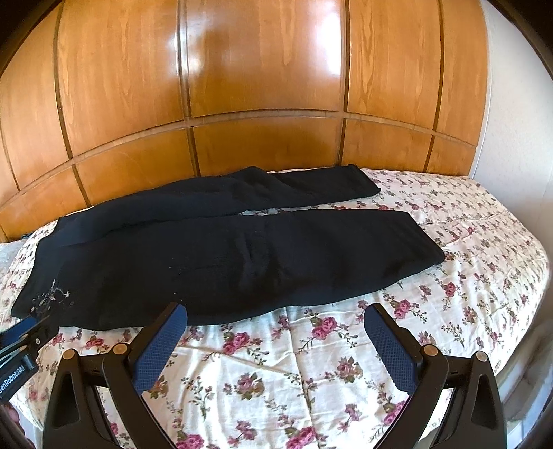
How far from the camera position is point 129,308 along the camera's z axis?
211 mm

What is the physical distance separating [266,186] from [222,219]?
0.107 m

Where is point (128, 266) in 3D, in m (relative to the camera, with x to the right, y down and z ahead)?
(-0.215, 0.041, 0.260)

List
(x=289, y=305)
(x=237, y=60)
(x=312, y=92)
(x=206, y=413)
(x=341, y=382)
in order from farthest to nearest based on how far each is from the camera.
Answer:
(x=312, y=92) > (x=237, y=60) > (x=289, y=305) > (x=341, y=382) > (x=206, y=413)

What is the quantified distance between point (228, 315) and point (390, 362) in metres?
0.171

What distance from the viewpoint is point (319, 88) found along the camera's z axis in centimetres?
40.5

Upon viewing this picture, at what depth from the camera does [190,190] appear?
347mm

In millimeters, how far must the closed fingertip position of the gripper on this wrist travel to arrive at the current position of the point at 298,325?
93

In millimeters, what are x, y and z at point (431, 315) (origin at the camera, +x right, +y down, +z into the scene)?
(190, 93, 195)

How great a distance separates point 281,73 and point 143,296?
496 mm

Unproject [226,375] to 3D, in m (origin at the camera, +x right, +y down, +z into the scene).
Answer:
(-0.044, 0.124, 0.163)

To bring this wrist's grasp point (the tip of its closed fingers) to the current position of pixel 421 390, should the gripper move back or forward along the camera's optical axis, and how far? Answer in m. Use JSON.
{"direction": "back", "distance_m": 0.087}

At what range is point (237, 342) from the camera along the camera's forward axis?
7.51 inches

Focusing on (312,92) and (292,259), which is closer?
(292,259)

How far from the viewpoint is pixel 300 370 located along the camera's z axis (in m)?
0.167

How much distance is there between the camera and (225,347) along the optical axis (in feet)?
0.610

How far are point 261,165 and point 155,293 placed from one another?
396 mm

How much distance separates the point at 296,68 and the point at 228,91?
16.2cm

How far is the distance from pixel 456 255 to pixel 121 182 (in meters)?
0.772

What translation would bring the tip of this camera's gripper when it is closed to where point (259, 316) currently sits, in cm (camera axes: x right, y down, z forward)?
(-1.7, 4.5, 8.4)

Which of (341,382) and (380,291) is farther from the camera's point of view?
(380,291)

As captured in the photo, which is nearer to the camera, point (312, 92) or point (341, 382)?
point (341, 382)

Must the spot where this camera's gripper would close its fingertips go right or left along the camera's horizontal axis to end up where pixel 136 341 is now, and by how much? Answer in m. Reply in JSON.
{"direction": "left", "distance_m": 0.057}

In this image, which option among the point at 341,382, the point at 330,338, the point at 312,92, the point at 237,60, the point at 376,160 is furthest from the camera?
the point at 376,160

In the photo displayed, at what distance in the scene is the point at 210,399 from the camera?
0.143 m

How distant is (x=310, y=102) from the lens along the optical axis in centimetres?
42.6

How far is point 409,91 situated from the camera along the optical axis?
1.312 ft
